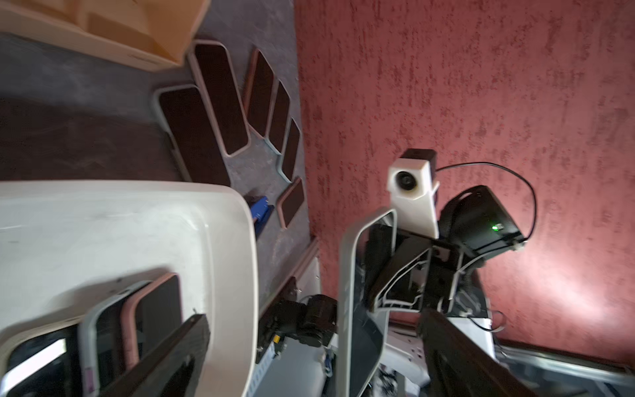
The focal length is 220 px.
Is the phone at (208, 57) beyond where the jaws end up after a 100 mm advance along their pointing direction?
yep
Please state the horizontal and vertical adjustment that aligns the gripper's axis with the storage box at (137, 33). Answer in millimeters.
184 mm to the left, 125 mm up
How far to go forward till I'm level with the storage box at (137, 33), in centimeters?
21.4 cm
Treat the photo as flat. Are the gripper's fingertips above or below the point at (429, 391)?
above
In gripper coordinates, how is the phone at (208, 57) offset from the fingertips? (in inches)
5.9 in to the left, 4.4 in up, 11.9 in forward
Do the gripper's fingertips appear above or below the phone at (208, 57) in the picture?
below
